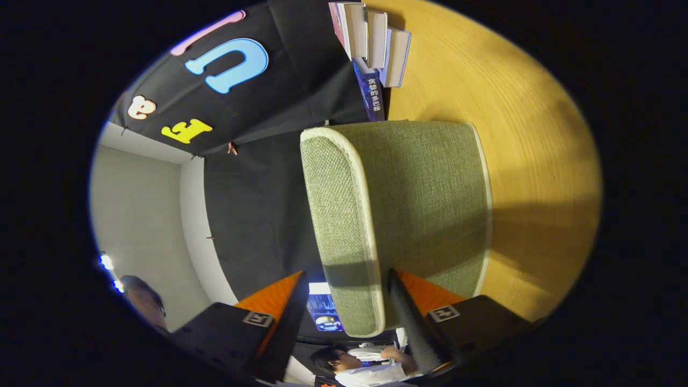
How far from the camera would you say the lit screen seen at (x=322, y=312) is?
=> 890 millimeters.
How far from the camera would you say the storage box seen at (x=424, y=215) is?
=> 139 millimeters.
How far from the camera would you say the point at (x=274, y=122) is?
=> 959 millimeters.
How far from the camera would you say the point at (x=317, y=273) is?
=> 1044 millimeters.
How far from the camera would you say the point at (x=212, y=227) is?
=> 1240 millimeters.
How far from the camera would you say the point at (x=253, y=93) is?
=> 625 millimeters.
